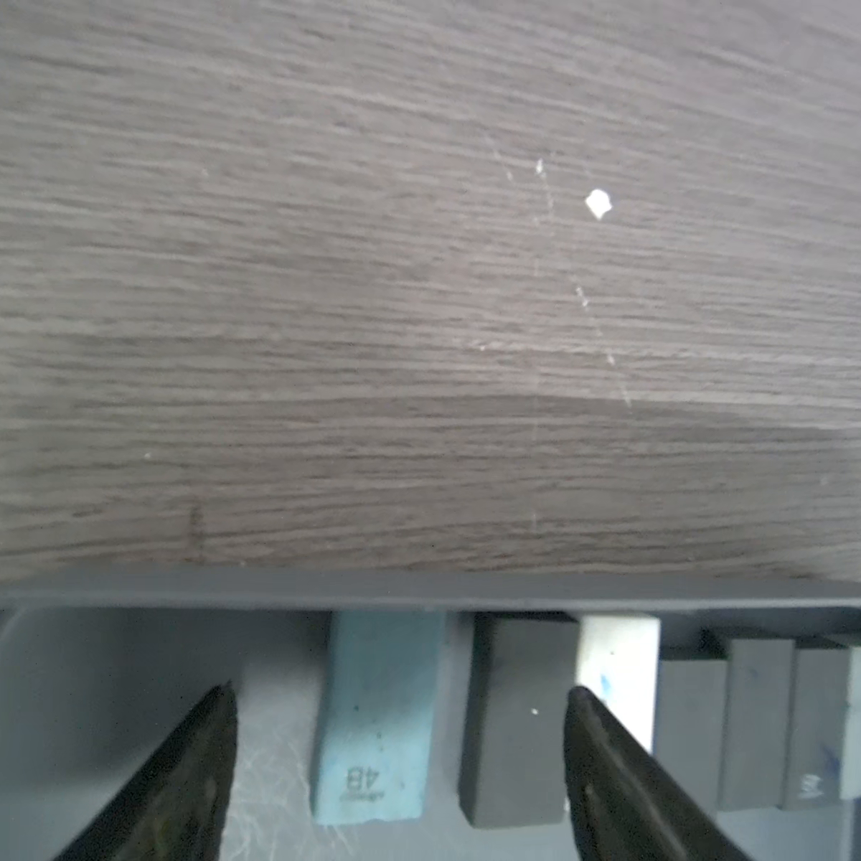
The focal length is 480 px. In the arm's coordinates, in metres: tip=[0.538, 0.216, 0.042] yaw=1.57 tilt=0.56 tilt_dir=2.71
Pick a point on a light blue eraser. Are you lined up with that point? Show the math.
Light blue eraser: at (378, 716)
Where the gripper would land: (396, 675)
Error right in the image ≈ -0.005 m
Error up in the image ≈ -0.009 m
Image right, in the arm's axes = (cos(yaw), sin(yaw)) = (cos(1.57), sin(1.57)) = (0.001, 1.000)
Image up, in the arm's axes = (-sin(yaw), cos(yaw)) = (-1.000, 0.001)
Move = error right × image right + error up × image up = -0.005 × (0.001, 1.000) + (-0.009) × (-1.000, 0.001) = (0.009, -0.005) m
Goal = tip + move = (0.538, 0.216) + (0.009, -0.005) = (0.547, 0.211) m
Length of the move = √(0.009² + (-0.005)²) = 0.010 m
Lined up (within 0.02 m)? 0.010 < 0.02, so yes
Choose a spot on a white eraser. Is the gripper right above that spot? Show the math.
White eraser: at (620, 664)
Where the gripper would land: (396, 675)
Error right in the image ≈ 0.057 m
Error up in the image ≈ -0.003 m
Image right, in the arm's axes = (cos(yaw), sin(yaw)) = (cos(1.57), sin(1.57)) = (0.001, 1.000)
Image up, in the arm's axes = (-sin(yaw), cos(yaw)) = (-1.000, 0.001)
Move = error right × image right + error up × image up = 0.057 × (0.001, 1.000) + (-0.003) × (-1.000, 0.001) = (0.003, 0.057) m
Goal = tip + move = (0.538, 0.216) + (0.003, 0.057) = (0.541, 0.273) m
Length of the move = √(0.003² + 0.057²) = 0.057 m
Lined up (within 0.02 m)? 0.057 ≥ 0.02, so no
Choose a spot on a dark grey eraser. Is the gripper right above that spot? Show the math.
Dark grey eraser: at (516, 723)
Where the gripper would land: (396, 675)
Error right in the image ≈ 0.030 m
Error up in the image ≈ -0.015 m
Image right, in the arm's axes = (cos(yaw), sin(yaw)) = (cos(1.57), sin(1.57)) = (0.001, 1.000)
Image up, in the arm's axes = (-sin(yaw), cos(yaw)) = (-1.000, 0.001)
Move = error right × image right + error up × image up = 0.030 × (0.001, 1.000) + (-0.015) × (-1.000, 0.001) = (0.015, 0.030) m
Goal = tip + move = (0.538, 0.216) + (0.015, 0.030) = (0.553, 0.246) m
Length of the move = √(0.015² + 0.030²) = 0.034 m
Lined up (within 0.02 m)? 0.034 ≥ 0.02, so no
